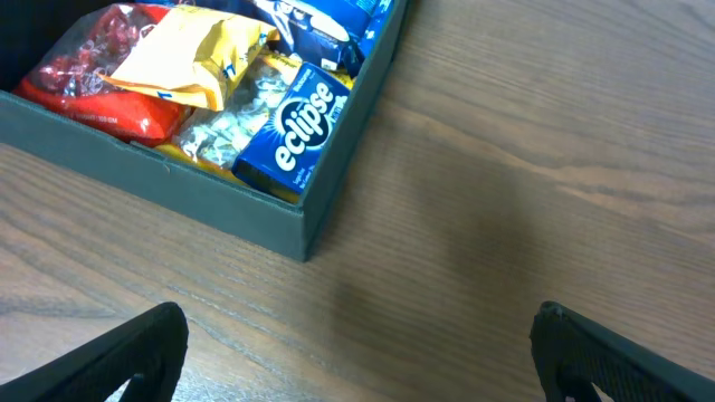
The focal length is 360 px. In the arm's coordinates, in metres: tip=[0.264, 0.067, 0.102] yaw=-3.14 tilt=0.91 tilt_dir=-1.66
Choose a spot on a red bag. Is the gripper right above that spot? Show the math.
Red bag: pixel (140, 117)
Going straight down, the gripper lands at: (330, 358)
Offset right in the picture ≈ -0.105 m
Offset up in the picture ≈ 0.109 m
Picture right, in the arm's axes = (cos(yaw), sin(yaw)) = (cos(-3.14), sin(-3.14)) = (-1.000, -0.002)
Picture up, in the arm's axes = (-sin(yaw), cos(yaw)) = (0.002, -1.000)
Move = offset right × picture right + offset up × picture up = -0.105 × (-1.000, -0.002) + 0.109 × (0.002, -1.000) = (0.105, -0.109) m
Goal = tip + move = (0.264, 0.067) + (0.105, -0.109) = (0.369, -0.042) m
Length of the move = √(0.105² + (-0.109)²) = 0.151 m
Lined up (within 0.02 m)? 0.151 ≥ 0.02, so no
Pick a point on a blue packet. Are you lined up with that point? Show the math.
Blue packet: pixel (279, 155)
Going straight down, the gripper lands at: (330, 358)
Offset right in the picture ≈ -0.031 m
Offset up in the picture ≈ 0.084 m
Picture right, in the arm's axes = (cos(yaw), sin(yaw)) = (cos(-3.14), sin(-3.14)) = (-1.000, -0.002)
Picture up, in the arm's axes = (-sin(yaw), cos(yaw)) = (0.002, -1.000)
Move = offset right × picture right + offset up × picture up = -0.031 × (-1.000, -0.002) + 0.084 × (0.002, -1.000) = (0.031, -0.084) m
Goal = tip + move = (0.264, 0.067) + (0.031, -0.084) = (0.295, -0.017) m
Length of the move = √(0.031² + (-0.084)²) = 0.090 m
Lined up (within 0.02 m)? 0.090 ≥ 0.02, so no
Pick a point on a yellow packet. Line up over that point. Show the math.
Yellow packet: pixel (184, 66)
Going straight down, the gripper lands at: (330, 358)
Offset right in the picture ≈ -0.078 m
Offset up in the picture ≈ 0.121 m
Picture right, in the arm's axes = (cos(yaw), sin(yaw)) = (cos(-3.14), sin(-3.14)) = (-1.000, -0.002)
Picture up, in the arm's axes = (-sin(yaw), cos(yaw)) = (0.002, -1.000)
Move = offset right × picture right + offset up × picture up = -0.078 × (-1.000, -0.002) + 0.121 × (0.002, -1.000) = (0.078, -0.121) m
Goal = tip + move = (0.264, 0.067) + (0.078, -0.121) = (0.342, -0.054) m
Length of the move = √(0.078² + (-0.121)²) = 0.144 m
Lined up already (within 0.02 m)? 0.144 ≥ 0.02, so no
